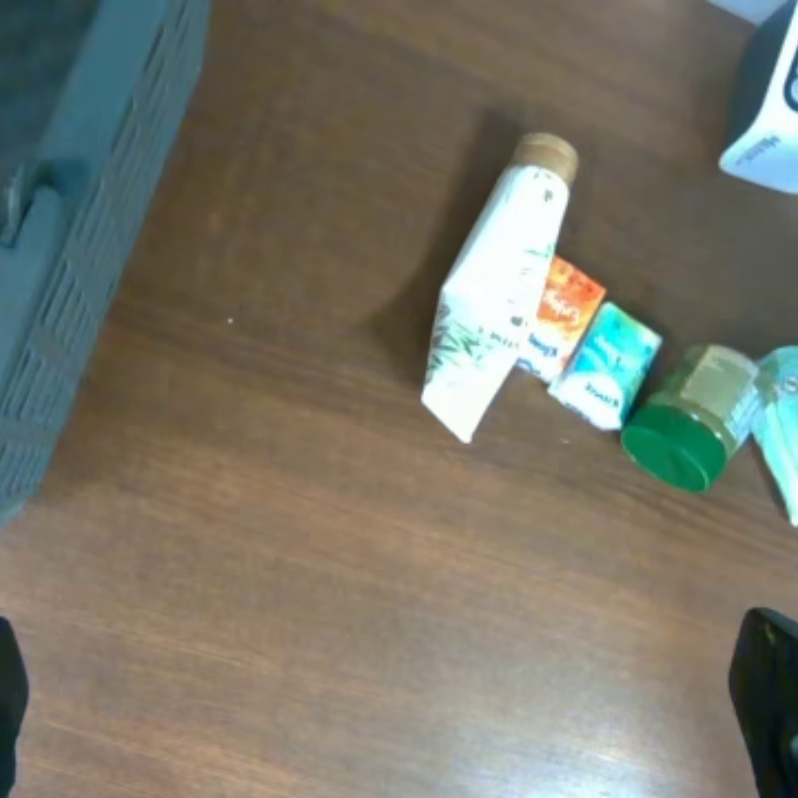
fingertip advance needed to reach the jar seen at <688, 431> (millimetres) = 334
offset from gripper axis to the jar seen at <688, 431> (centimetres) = 19 right / 15 down
